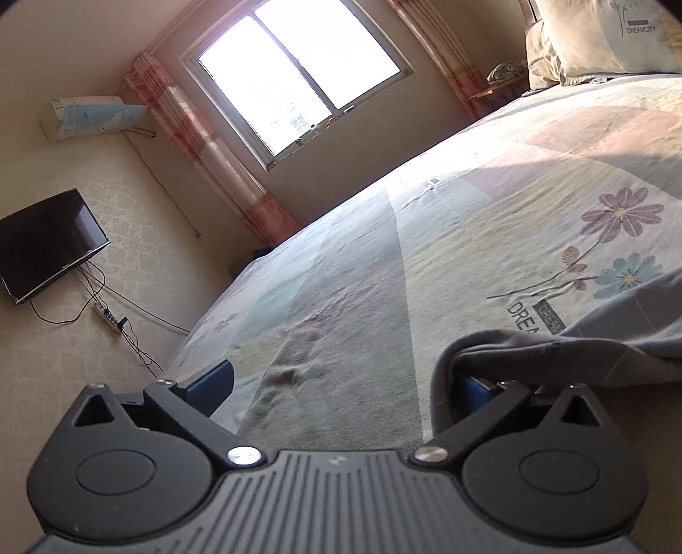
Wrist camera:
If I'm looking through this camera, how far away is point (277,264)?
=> 1107 millimeters.
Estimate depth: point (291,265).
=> 934 millimeters.
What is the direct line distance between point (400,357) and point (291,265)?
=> 680 millimeters.
